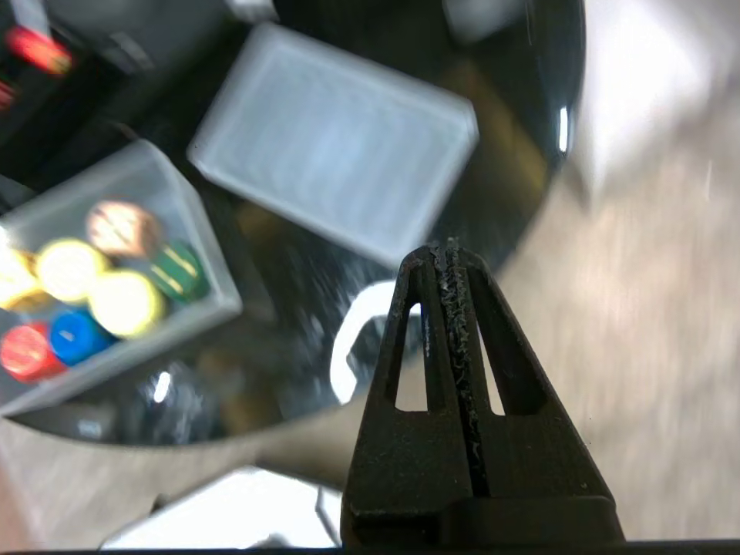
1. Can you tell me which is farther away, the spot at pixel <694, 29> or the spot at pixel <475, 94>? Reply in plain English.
It would be the spot at pixel <694, 29>.
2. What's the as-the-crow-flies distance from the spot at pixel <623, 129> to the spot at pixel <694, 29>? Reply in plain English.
Just about 21.4 cm.
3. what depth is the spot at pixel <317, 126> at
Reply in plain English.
Somewhere near 57.9 cm.
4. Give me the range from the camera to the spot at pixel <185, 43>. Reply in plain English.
I'd estimate 63.1 cm.
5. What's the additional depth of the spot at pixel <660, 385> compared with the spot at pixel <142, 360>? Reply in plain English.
Depth difference is 30.0 cm.
